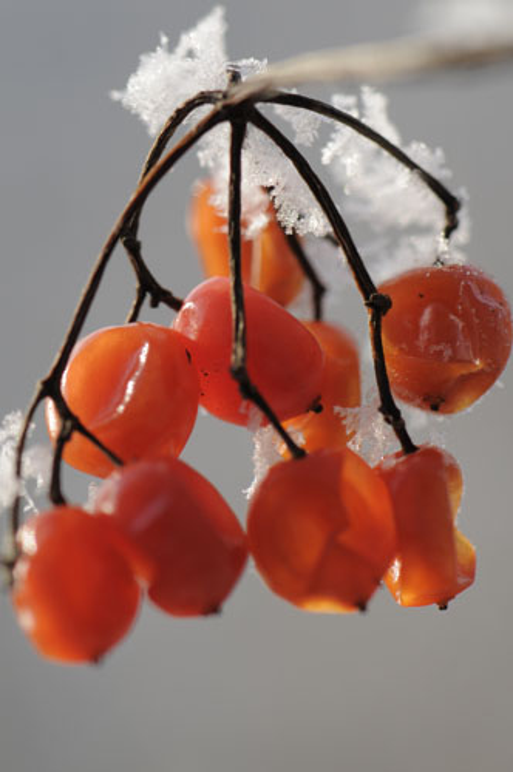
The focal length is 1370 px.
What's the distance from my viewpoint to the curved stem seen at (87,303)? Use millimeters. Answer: It's roughly 73mm from the lens.
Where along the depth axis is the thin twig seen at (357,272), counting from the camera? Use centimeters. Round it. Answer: It's about 8cm away.
